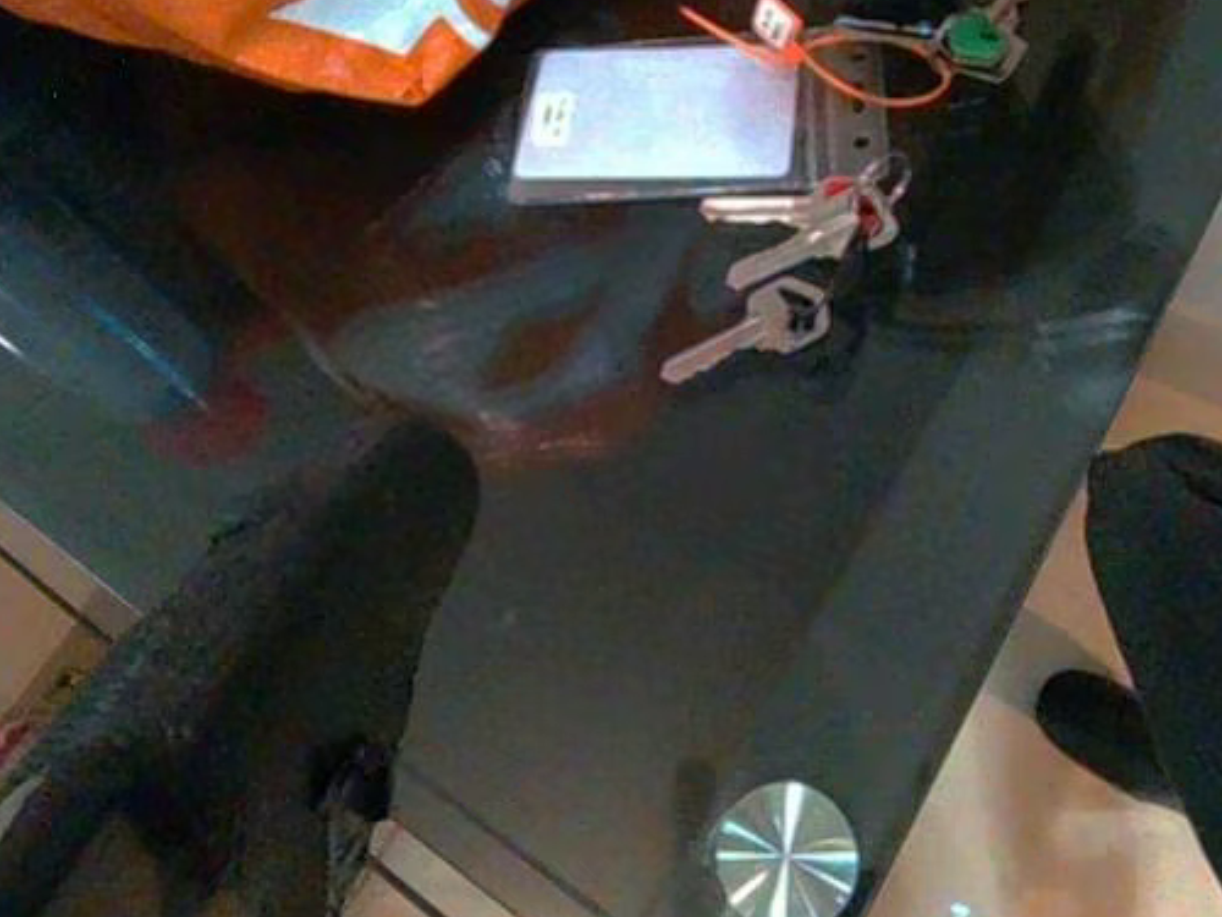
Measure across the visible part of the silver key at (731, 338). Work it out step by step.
Actual size ≈ 4.5 cm
Edge pixels: (659, 370), (823, 299)
Size in the image = sqrt((823 - 659)^2 + (370 - 299)^2) = 179 px
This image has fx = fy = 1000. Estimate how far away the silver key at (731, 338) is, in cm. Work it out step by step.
Depth = focal length * actual size / size in the image = 1000 * 4.5 / 179 = 25.1 cm
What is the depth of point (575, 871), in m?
0.21
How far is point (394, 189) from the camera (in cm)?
29.9
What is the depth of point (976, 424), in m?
0.24
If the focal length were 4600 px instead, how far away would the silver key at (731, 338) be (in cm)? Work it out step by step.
Depth = focal length * actual size / size in the image = 4600 * 4.5 / 179 = 115.6 cm
